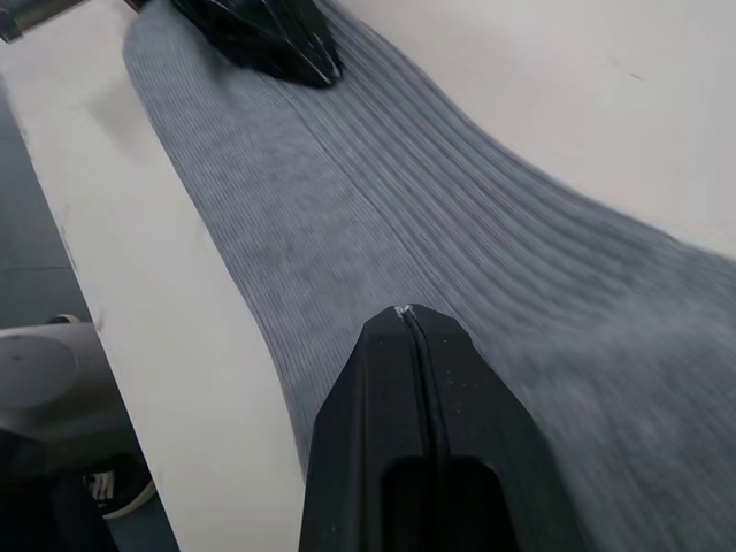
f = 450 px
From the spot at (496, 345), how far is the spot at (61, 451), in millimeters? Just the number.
276

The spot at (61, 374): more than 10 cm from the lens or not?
yep

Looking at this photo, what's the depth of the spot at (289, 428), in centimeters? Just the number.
9.4

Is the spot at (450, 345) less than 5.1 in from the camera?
yep

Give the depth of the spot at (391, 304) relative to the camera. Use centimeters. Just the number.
10.1

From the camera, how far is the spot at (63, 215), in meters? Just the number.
0.137

